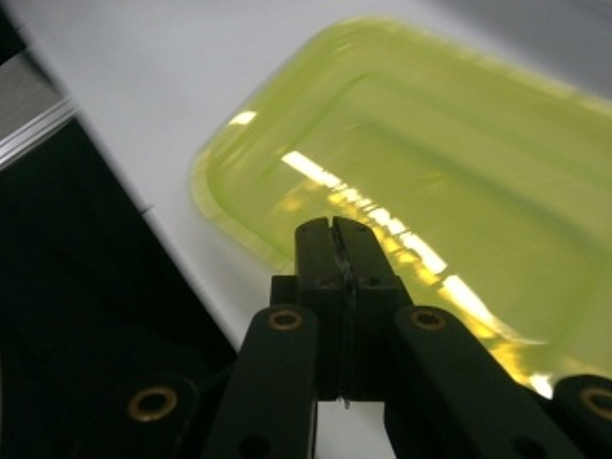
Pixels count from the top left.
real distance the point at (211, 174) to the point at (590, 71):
19.5 centimetres
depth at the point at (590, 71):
20.7 centimetres
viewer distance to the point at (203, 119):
23.0 centimetres
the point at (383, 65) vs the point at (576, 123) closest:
The point at (576, 123)
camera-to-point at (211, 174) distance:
21.4 centimetres
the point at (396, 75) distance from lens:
22.3 centimetres
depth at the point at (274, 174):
20.9 centimetres
